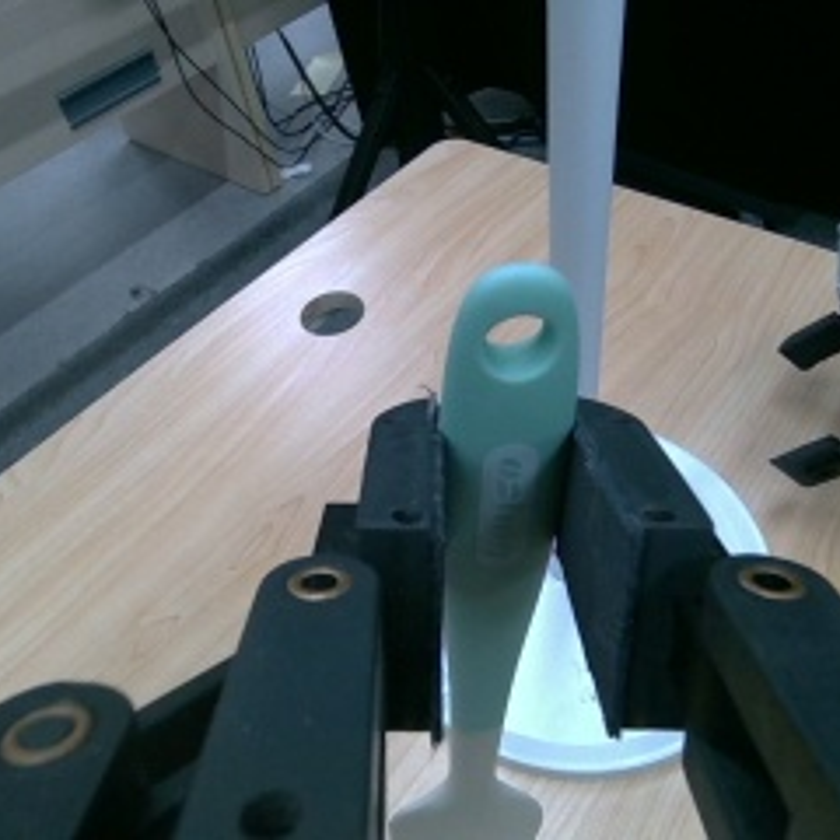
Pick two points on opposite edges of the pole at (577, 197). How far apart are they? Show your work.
True span ~ 1.7 cm
Opposite edges: (551, 197), (610, 197)
Apparent span = 610 - 551 = 59 px
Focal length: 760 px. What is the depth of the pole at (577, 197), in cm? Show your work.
Depth = focal length * true span / apparent span = 760 * 1.7 / 59 = 21.9 cm
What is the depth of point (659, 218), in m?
0.619
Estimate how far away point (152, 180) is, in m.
1.963
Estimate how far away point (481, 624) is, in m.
0.131
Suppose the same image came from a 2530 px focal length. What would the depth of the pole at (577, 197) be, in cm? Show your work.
Depth = focal length * true span / apparent span = 2530 * 1.7 / 59 = 72.9 cm
